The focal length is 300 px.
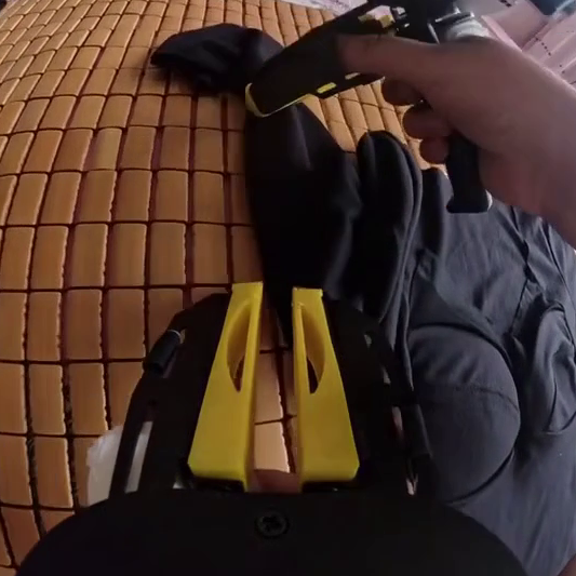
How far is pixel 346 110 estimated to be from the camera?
25.5 centimetres

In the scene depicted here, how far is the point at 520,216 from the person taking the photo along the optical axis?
0.313m

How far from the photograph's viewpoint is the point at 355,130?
9.91 inches

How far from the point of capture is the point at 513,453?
0.638 feet
